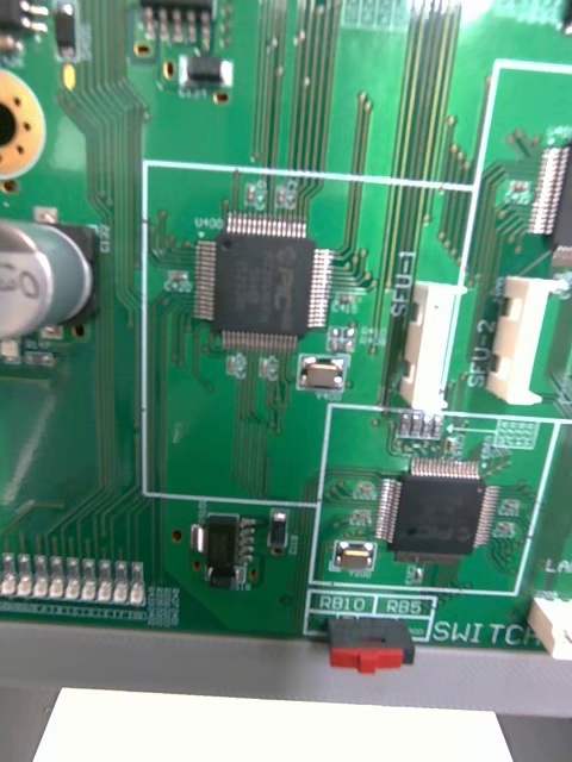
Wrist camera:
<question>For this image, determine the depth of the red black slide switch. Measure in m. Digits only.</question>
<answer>0.054</answer>
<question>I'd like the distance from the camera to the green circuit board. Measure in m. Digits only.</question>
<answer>0.050</answer>
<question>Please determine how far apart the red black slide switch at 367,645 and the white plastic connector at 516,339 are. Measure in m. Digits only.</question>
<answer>0.038</answer>
